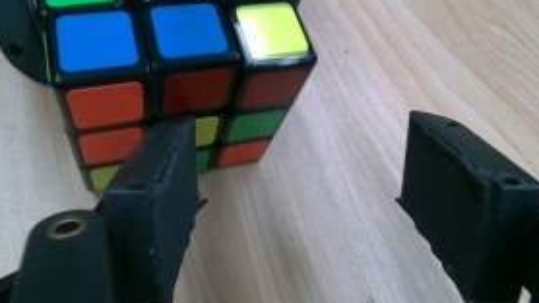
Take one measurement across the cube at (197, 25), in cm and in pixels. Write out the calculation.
Physical size ≈ 5.0 cm
Endpoints: (49, 53), (295, 7)
Size in pixels = √((295 - 49)² + (53 - 7)²) = 250 px
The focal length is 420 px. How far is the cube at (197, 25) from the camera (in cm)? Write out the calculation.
Distance from the camera = focal length · physical size / size in pixels = 420 · 5.0 / 250 = 8.4 cm
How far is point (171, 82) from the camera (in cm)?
7.7
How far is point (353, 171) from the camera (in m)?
0.149
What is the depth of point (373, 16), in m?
0.188
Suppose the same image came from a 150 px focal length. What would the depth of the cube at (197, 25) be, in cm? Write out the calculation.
Distance from the camera = focal length · physical size / size in pixels = 150 · 5.0 / 250 = 3.0 cm
